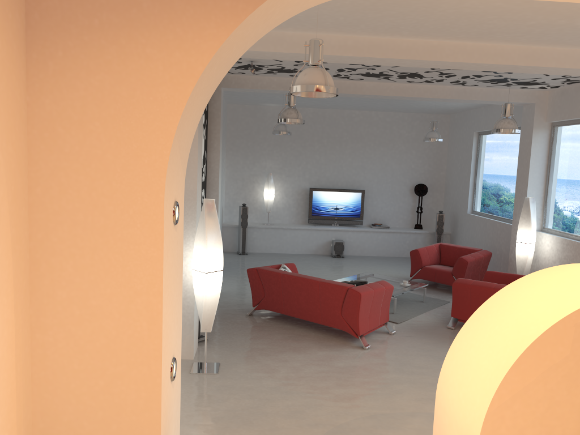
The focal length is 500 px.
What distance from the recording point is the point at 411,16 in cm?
441

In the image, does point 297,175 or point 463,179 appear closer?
point 463,179

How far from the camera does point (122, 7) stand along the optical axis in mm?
1815

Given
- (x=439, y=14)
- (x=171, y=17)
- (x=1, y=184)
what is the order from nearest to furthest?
(x=1, y=184)
(x=171, y=17)
(x=439, y=14)

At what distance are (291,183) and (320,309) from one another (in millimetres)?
6447

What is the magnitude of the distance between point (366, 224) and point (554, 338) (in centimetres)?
1063

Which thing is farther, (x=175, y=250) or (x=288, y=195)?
(x=288, y=195)

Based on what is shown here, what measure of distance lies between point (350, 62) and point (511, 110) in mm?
2776

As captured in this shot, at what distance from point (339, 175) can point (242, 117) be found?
2770 millimetres

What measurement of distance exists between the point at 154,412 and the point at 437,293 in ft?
24.6

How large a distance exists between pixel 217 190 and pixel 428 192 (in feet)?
21.4

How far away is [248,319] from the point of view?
6.95m

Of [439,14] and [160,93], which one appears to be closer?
[160,93]

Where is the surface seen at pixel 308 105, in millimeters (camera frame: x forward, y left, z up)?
(11596, -438, 2596)

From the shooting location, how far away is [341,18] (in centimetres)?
458

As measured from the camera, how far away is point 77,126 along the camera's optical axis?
1.85 metres

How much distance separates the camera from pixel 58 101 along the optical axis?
72.4 inches

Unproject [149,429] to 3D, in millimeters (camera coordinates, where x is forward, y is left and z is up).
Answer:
(1999, 558, -842)

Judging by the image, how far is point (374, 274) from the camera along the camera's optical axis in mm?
8719

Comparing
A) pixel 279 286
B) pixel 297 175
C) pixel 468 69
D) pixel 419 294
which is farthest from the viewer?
pixel 297 175

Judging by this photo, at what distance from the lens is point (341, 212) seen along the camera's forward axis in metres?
12.3

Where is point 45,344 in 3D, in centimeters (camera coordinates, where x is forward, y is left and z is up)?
(194, 94, -49)

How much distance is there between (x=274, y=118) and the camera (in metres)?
12.2
